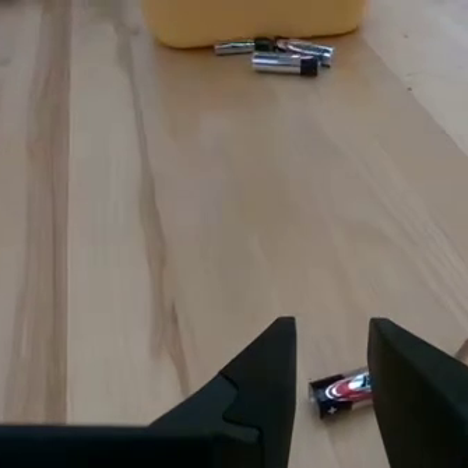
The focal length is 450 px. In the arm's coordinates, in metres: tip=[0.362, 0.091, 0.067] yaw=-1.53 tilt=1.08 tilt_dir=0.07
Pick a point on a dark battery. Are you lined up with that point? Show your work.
Dark battery: at (340, 391)
Spot straight below the gripper: (332, 440)
Gap right in the image ≈ 0.004 m
Gap up in the image ≈ 0.014 m
Image right, in the arm's axes = (cos(yaw), sin(yaw)) = (cos(-1.53), sin(-1.53)) = (0.041, -0.999)
Image up, in the arm's axes = (-sin(yaw), cos(yaw)) = (0.999, 0.041)
Move = gap right * image right + gap up * image up = 0.004 * (0.041, -0.999) + 0.014 * (0.999, 0.041) = (0.014, -0.003) m
Target = tip + move = (0.362, 0.091) + (0.014, -0.003) = (0.376, 0.088) m
Distance to move = sqrt(0.014^2 + (-0.003)^2) = 0.014 m
Lined up (within 0.02 m)? 0.014 < 0.02, so yes
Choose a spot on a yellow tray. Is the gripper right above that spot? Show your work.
Yellow tray: at (192, 23)
Spot straight below the gripper: (332, 440)
Gap right in the image ≈ -0.086 m
Gap up in the image ≈ 0.290 m
Image right, in the arm's axes = (cos(yaw), sin(yaw)) = (cos(-1.53), sin(-1.53)) = (0.041, -0.999)
Image up, in the arm's axes = (-sin(yaw), cos(yaw)) = (0.999, 0.041)
Move = gap right * image right + gap up * image up = -0.086 * (0.041, -0.999) + 0.290 * (0.999, 0.041) = (0.286, 0.098) m
Target = tip + move = (0.362, 0.091) + (0.286, 0.098) = (0.648, 0.189) m
Distance to move = sqrt(0.286^2 + 0.098^2) = 0.302 m
Lined up (within 0.02 m)? 0.302 >= 0.02, so no
